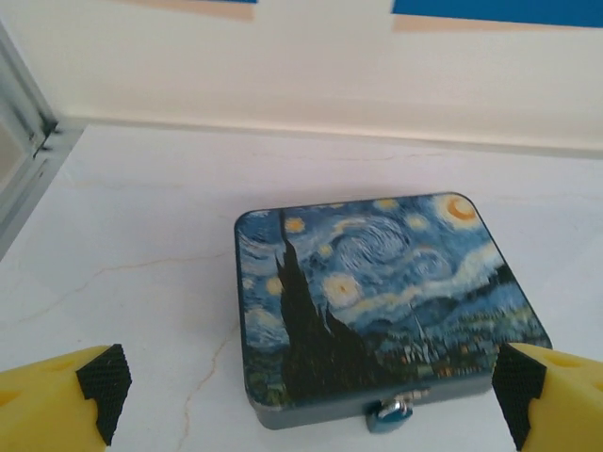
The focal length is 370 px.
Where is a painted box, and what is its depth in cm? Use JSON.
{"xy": [373, 300], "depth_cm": 21.8}
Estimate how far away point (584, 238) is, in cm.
35.1
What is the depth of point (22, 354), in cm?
26.1
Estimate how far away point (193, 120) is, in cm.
43.2
